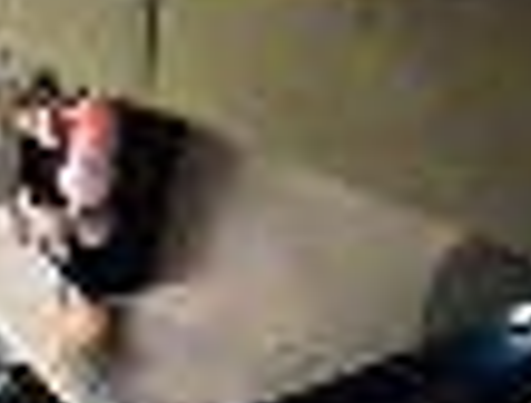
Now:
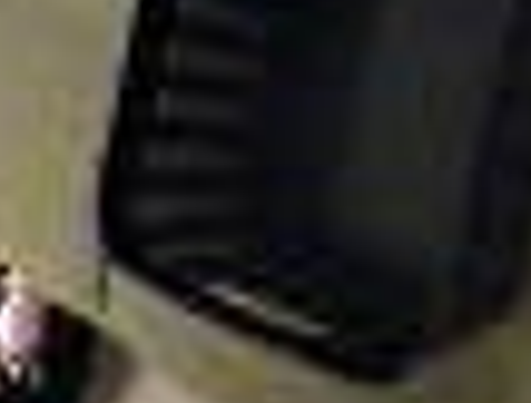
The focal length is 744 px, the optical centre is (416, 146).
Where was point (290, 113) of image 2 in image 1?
out of view
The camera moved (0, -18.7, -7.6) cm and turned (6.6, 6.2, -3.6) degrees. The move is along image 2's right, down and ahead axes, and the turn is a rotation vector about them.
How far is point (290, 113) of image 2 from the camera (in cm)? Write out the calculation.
In image 1: out of view, so can't triangulate
Depth by eye ≈ 63.4 cm
